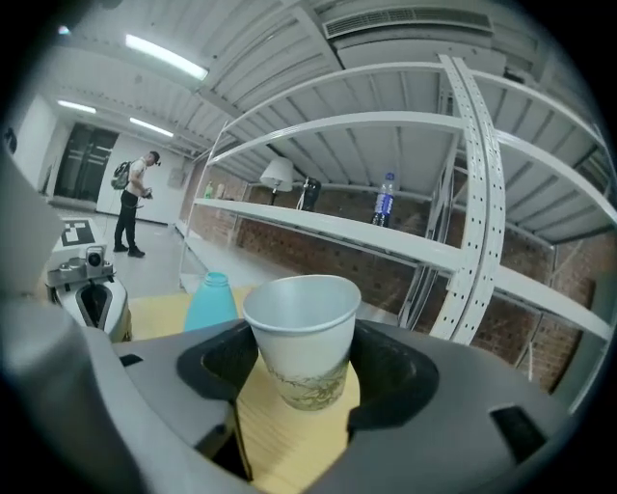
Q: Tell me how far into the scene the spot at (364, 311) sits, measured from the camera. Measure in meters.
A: Around 0.754 m.
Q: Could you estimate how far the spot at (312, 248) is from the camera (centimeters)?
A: Maybe 121.2 cm.
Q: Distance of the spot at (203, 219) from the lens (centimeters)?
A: It's roughly 262.5 cm from the lens.
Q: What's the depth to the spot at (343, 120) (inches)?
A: Its depth is about 17.1 in.
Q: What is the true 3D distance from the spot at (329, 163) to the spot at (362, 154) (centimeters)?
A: 24.5 cm or so.
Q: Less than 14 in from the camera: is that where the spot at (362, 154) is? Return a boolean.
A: false
